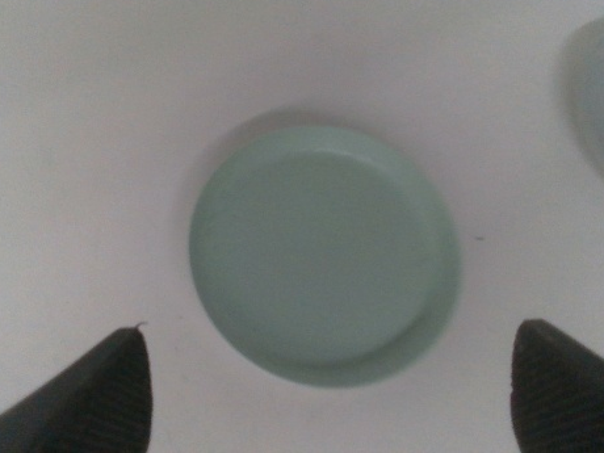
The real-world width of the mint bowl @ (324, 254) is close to 0.183 meters.
